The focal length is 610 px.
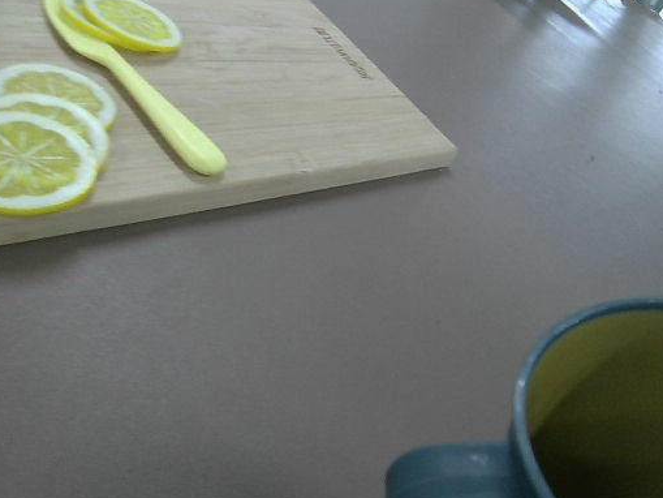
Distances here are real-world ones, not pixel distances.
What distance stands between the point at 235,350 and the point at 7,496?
0.326ft

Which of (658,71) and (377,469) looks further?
(658,71)

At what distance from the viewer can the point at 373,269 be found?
1.104ft

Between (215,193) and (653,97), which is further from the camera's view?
(653,97)

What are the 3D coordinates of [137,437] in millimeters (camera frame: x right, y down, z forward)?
(-71, 69, 224)

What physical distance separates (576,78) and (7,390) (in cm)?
67.9

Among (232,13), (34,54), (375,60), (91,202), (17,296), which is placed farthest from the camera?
(375,60)

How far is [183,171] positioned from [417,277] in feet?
0.462

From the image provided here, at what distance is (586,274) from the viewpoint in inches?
16.41

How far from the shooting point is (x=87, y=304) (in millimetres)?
255

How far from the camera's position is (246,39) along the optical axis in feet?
1.409

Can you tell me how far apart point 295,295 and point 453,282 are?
105mm

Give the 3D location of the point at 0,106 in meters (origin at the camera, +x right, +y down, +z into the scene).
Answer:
(-0.149, -0.064, 0.281)

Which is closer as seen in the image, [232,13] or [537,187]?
[232,13]

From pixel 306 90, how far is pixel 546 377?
306 millimetres

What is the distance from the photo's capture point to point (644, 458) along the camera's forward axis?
17.0cm

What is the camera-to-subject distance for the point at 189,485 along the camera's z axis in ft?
0.716

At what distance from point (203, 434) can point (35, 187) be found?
12.4cm

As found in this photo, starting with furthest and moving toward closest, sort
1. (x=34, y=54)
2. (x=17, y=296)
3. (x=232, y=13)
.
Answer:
(x=232, y=13), (x=34, y=54), (x=17, y=296)

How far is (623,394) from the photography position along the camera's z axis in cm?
16.0

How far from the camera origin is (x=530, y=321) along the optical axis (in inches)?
14.06

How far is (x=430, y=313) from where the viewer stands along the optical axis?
0.328 m

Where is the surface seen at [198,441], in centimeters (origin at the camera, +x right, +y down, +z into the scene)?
(-5.0, 7.3, 23.1)
